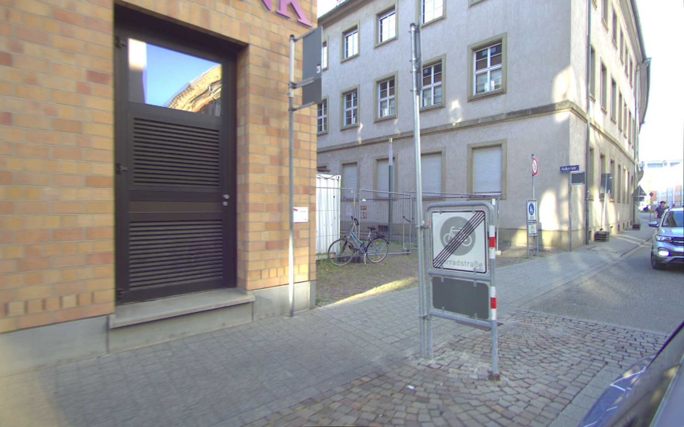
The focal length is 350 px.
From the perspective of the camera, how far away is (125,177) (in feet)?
13.2

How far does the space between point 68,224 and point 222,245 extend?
1.77 metres

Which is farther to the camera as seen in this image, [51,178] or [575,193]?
[575,193]

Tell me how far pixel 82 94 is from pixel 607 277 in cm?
1001

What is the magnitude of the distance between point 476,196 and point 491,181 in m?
0.85

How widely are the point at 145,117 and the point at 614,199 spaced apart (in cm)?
2251

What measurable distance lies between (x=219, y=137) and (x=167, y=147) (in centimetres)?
68

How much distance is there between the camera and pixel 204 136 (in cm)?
459

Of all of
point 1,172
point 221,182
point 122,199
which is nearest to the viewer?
point 1,172

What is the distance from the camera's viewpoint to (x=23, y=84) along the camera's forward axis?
3.17m

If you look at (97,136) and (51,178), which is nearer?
(51,178)

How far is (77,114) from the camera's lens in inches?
136

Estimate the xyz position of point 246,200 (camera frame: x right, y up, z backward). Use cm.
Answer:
(-121, 12, -472)

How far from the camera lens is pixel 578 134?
13277 millimetres

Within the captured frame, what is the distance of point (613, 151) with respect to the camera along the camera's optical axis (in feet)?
61.1

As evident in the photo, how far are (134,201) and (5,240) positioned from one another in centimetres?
119

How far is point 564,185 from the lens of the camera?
12928 millimetres

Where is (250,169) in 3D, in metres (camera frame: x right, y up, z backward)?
(-1.15, 0.50, -4.65)

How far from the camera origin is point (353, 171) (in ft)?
69.8

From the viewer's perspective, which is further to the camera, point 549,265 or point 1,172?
point 549,265

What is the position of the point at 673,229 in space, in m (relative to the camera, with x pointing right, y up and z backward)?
(8.23, -0.47, -8.67)

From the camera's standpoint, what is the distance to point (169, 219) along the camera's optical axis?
14.2 feet

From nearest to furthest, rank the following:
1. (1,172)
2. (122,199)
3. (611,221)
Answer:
(1,172) < (122,199) < (611,221)
